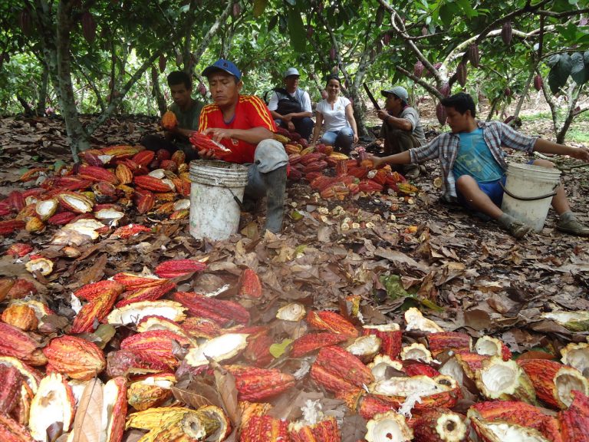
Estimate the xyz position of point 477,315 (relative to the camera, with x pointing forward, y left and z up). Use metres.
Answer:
(1.73, -0.84, -0.43)

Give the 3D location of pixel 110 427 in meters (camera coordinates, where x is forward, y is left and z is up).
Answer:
(1.10, 0.54, -0.60)

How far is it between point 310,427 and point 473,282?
1.49 m

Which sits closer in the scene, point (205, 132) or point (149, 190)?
point (205, 132)

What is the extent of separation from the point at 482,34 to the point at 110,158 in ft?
10.8

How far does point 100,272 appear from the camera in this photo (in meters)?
2.02

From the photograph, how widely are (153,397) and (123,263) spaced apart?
1.19 m

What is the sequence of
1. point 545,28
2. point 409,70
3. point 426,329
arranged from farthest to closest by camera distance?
point 409,70 → point 545,28 → point 426,329

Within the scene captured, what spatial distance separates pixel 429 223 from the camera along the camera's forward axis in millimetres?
3186

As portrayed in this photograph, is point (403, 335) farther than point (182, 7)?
No

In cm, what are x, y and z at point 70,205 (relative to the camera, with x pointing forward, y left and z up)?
(274, 163, 11)

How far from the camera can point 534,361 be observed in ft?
4.42

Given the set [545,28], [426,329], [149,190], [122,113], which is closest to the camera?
[426,329]

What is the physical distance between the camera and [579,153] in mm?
3041

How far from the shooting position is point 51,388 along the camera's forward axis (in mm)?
1197

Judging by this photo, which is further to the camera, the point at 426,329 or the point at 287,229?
the point at 287,229

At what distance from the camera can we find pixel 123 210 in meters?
2.90

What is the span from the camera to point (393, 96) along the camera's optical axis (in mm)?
4586

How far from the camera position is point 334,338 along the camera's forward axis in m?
1.46

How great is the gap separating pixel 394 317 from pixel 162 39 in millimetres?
4864

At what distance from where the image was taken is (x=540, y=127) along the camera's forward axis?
10.9 metres

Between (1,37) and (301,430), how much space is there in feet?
23.1

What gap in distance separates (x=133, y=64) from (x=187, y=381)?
13978 mm
